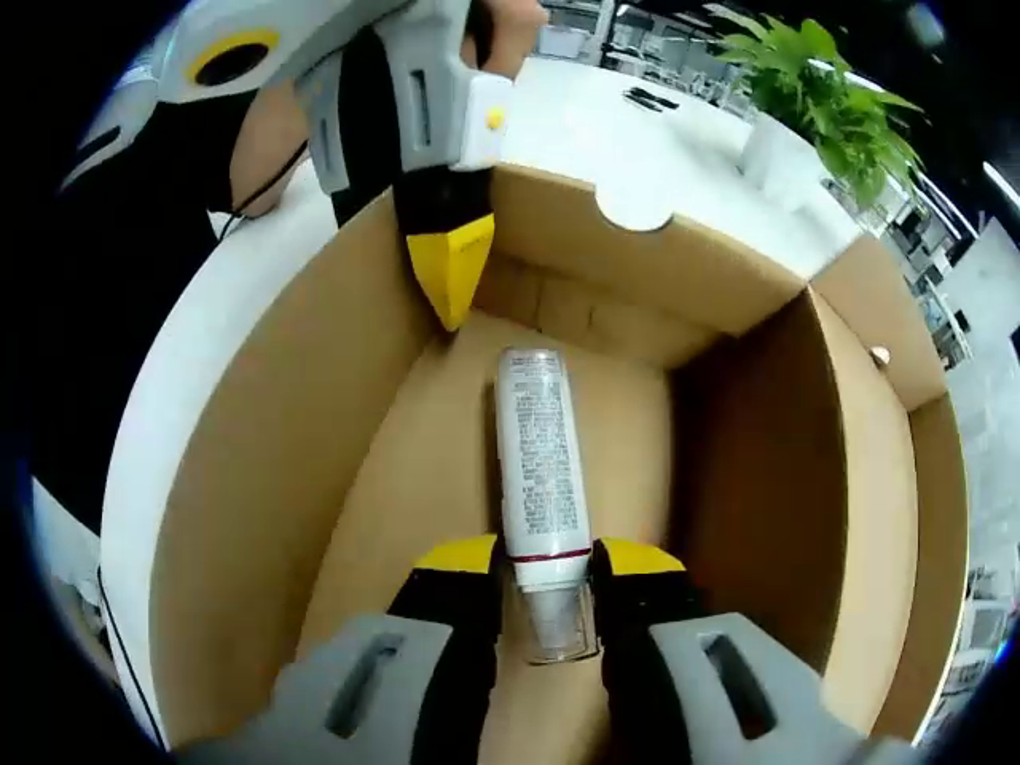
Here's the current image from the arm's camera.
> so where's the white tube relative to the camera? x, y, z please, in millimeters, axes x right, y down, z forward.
(5, 50, 109)
